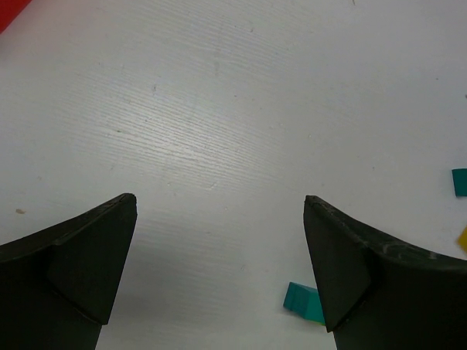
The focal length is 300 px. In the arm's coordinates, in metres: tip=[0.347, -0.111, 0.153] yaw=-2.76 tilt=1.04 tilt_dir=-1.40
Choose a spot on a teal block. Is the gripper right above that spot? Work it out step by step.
Teal block: pixel (301, 297)
Going straight down, the gripper lands at: (173, 202)
Gap right in the image ≈ 0.120 m
Gap up in the image ≈ -0.089 m
Image right, in the arm's axes = (cos(yaw), sin(yaw)) = (cos(-2.76), sin(-2.76)) = (-0.928, -0.372)
Image up, in the arm's axes = (-sin(yaw), cos(yaw)) = (0.372, -0.928)
Move = gap right * image right + gap up * image up = 0.120 * (-0.928, -0.372) + (-0.089) * (0.372, -0.928) = (-0.144, 0.038) m
Target = tip + move = (0.347, -0.111) + (-0.144, 0.038) = (0.203, -0.073) m
Distance to move = sqrt((-0.144)^2 + 0.038^2) = 0.149 m
Lined up (within 0.02 m)? 0.149 >= 0.02, so no
